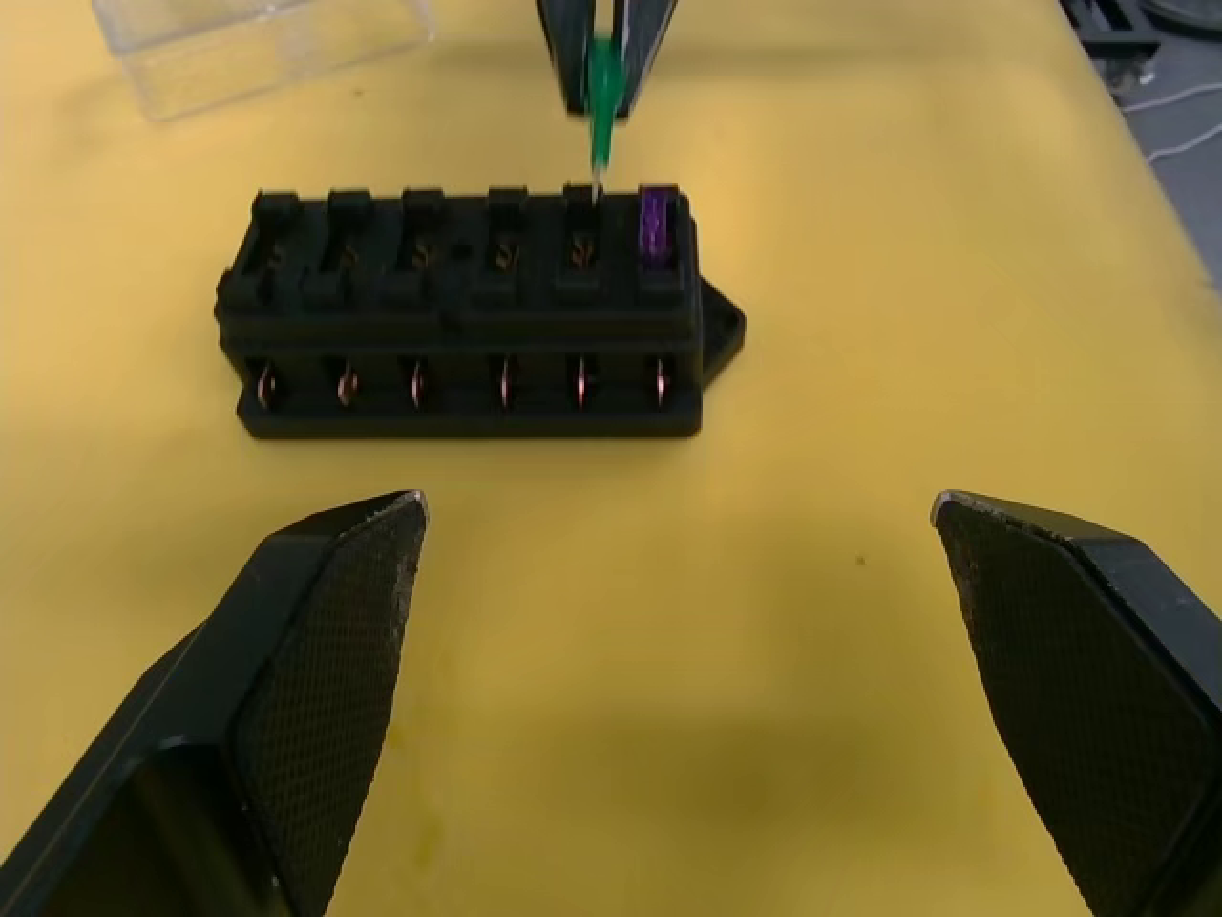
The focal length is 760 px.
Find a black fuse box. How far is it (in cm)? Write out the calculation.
Location: (422, 314)
Edges: (216, 314), (737, 310)
Span in pixels = √((737 - 216)² + (314 - 310)²) = 521 px
Actual span ≈ 10.2 cm
Distance = focal length × actual span / span in pixels = 760 × 10.2 / 521 = 14.9 cm
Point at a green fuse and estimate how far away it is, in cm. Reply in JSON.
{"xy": [604, 81], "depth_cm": 11.1}
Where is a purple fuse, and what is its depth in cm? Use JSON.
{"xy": [655, 234], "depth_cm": 13.9}
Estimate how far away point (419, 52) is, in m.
0.237
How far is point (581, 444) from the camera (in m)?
0.156
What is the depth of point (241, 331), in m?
0.139
